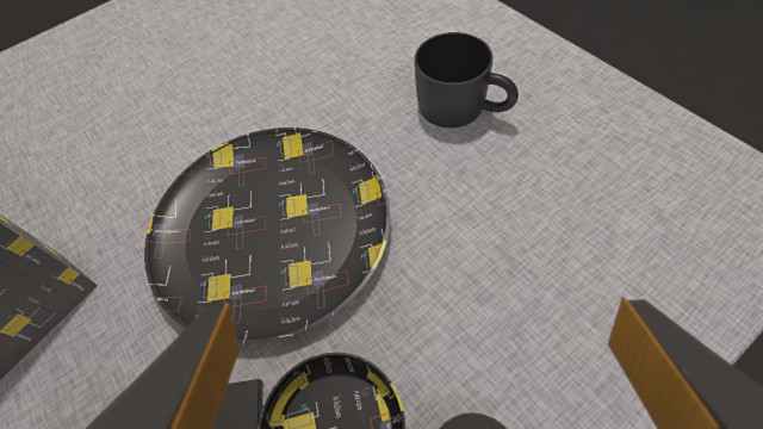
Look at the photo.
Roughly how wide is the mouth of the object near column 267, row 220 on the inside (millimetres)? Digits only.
205
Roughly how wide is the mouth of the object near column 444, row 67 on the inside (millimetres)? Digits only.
66
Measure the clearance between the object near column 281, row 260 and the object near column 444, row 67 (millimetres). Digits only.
77
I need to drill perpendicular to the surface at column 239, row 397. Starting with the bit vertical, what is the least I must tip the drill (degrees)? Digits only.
0
